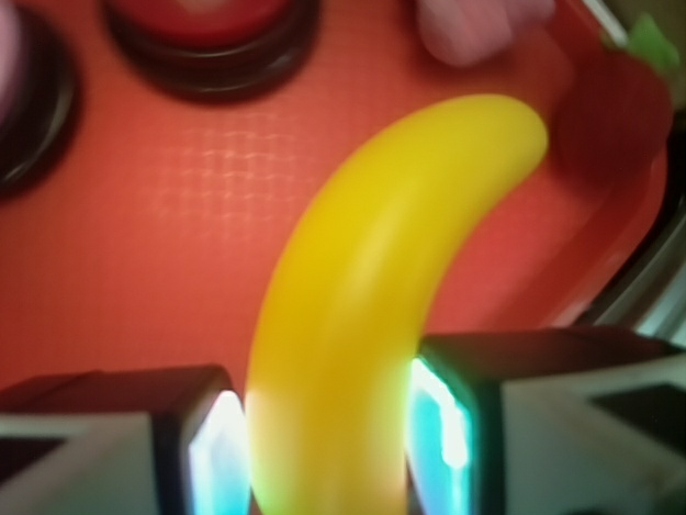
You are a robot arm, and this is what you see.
Of the spot at (515, 68) and the spot at (212, 100), the one farther from the camera is the spot at (515, 68).
The distance of the spot at (668, 243) from the spot at (212, 100) is about 231 mm.
As the crow flies, the spot at (330, 37) to the spot at (60, 280) is 151 mm.
Comparing the spot at (429, 15) with the spot at (668, 243), the nearer to the camera is the spot at (429, 15).
The range from the camera to the spot at (606, 145) is 149 mm.
Taking depth into account, the spot at (515, 68) and the spot at (429, 15) are 63 mm apart.
The camera is separated from the spot at (330, 37) by 154 mm.
